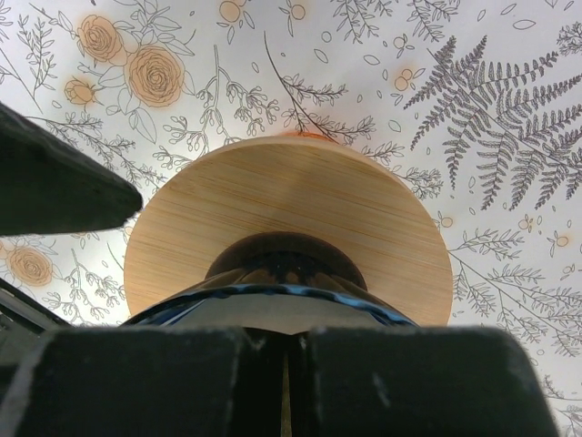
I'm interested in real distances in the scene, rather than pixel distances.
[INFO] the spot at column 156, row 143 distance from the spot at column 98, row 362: 246 mm
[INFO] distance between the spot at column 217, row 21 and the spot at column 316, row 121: 88 mm
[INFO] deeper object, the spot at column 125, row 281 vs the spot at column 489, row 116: The spot at column 489, row 116
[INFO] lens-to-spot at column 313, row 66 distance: 228 mm
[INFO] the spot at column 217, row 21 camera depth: 222 mm
